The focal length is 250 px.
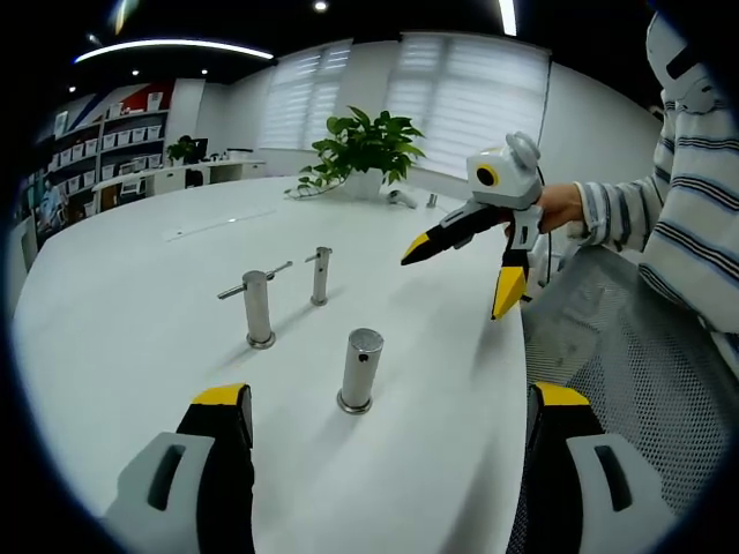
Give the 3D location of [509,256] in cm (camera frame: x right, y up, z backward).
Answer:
(11.1, 2.3, -20.0)

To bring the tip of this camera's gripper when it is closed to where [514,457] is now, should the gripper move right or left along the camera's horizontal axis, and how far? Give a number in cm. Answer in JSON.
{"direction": "right", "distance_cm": 9.4}

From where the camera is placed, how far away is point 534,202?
22.5 centimetres

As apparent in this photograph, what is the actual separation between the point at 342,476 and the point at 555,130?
2.72 meters

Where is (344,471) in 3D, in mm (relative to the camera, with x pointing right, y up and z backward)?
(-25, -114, -114)

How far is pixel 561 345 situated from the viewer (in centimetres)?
23.9

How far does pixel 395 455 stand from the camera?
131 millimetres

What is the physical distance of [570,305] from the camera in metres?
0.26

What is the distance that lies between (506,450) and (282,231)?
47.3 centimetres

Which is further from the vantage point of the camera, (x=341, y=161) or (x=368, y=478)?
(x=341, y=161)

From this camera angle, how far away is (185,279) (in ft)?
0.77

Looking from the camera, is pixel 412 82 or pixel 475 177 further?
pixel 412 82

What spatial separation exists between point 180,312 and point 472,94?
276.2 centimetres

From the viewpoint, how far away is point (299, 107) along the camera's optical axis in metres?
2.67

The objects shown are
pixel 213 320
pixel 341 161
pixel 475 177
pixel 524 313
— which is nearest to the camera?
pixel 213 320

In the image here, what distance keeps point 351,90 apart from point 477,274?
3061 mm

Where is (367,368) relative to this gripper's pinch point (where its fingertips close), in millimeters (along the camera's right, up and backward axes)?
(-14, 9, -18)

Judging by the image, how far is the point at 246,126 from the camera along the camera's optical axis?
3.16 metres

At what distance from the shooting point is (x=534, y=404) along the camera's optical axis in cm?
8.5

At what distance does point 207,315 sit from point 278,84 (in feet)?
14.21

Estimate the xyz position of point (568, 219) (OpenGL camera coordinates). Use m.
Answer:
(0.229, 0.078, -0.238)

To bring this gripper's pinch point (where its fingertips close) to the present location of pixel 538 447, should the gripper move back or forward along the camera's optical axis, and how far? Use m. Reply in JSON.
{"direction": "back", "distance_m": 0.056}

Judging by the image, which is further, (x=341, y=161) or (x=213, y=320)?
(x=341, y=161)

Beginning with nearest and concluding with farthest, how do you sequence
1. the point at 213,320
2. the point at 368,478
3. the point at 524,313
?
the point at 368,478 → the point at 213,320 → the point at 524,313

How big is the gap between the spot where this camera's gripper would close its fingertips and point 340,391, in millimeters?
67

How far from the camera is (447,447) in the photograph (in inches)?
5.53

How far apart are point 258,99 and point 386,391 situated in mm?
4797
